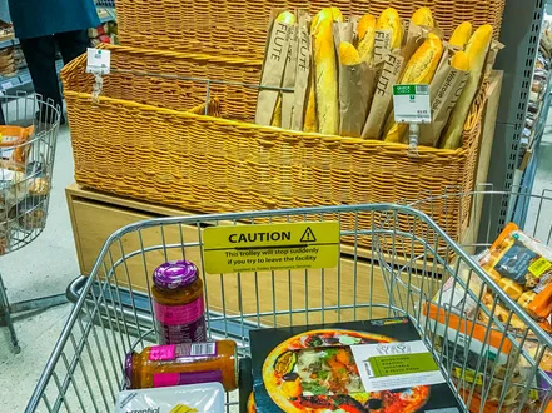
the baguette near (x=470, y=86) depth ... 2.04 meters
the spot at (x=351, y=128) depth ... 2.14 meters
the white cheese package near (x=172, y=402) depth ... 1.24 meters
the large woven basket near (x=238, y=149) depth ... 2.26 meters
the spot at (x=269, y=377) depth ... 1.30 meters
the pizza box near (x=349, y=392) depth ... 1.26 meters
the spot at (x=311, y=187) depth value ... 2.22 meters
